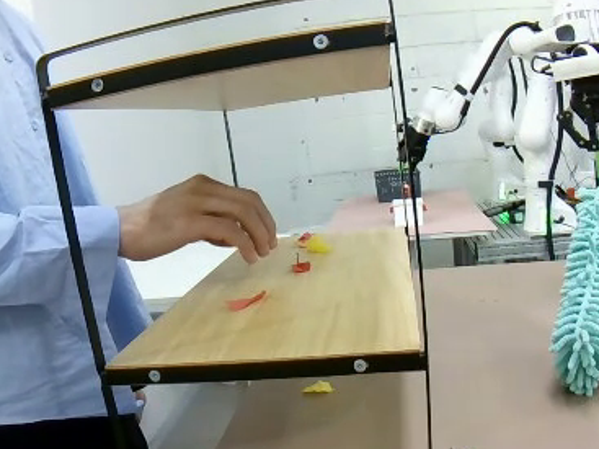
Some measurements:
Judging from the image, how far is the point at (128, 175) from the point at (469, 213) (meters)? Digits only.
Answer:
1.384
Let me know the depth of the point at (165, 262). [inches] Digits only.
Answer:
60.3
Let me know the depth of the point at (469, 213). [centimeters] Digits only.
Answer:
214.9
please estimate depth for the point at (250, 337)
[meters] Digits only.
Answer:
0.380
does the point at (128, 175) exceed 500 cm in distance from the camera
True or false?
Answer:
False.
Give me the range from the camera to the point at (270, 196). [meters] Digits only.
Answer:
3.631
